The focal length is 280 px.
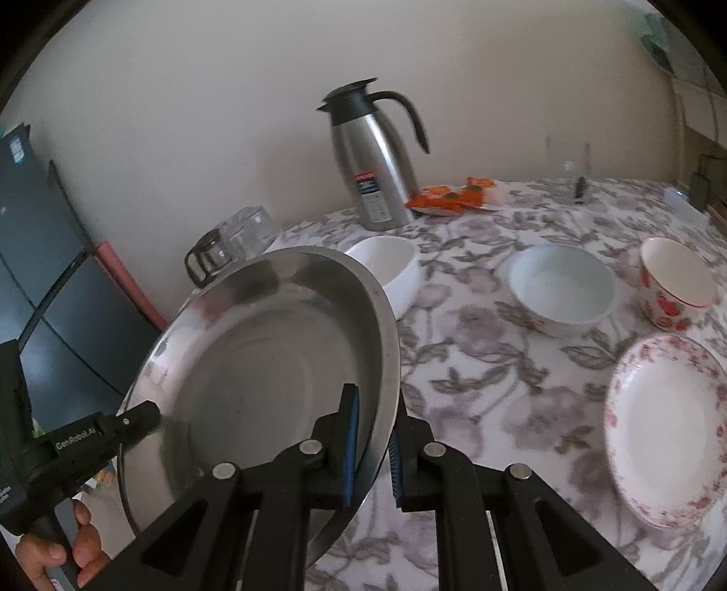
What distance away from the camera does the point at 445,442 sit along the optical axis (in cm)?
20.8

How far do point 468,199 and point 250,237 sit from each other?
47.2 cm

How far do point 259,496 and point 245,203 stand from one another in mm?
834

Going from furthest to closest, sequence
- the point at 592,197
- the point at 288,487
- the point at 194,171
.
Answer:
the point at 194,171 → the point at 592,197 → the point at 288,487

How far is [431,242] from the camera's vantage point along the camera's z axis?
432 mm

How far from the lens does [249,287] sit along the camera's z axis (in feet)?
0.740

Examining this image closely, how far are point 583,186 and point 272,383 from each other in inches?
21.41

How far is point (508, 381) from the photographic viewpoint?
225 millimetres

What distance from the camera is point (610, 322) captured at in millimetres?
214

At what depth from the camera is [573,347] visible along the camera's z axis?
218mm

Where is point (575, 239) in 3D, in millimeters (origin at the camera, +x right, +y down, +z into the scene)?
(303, -88, 318)

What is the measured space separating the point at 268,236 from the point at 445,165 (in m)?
0.445

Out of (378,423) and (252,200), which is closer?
(378,423)

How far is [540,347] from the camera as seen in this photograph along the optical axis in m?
0.235

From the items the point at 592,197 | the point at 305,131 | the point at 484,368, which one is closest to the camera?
the point at 484,368

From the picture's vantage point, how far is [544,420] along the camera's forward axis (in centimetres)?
18.4

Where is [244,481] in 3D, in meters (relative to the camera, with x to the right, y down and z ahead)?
(-0.034, 0.052, 0.062)

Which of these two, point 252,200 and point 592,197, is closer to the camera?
point 592,197

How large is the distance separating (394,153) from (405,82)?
202 millimetres

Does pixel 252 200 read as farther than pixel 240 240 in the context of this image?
Yes

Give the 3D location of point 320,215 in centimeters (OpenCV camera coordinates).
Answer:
(-11.5, -21.7, 73.2)

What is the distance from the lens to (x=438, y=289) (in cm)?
35.0

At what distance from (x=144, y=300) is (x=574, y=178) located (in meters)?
1.865
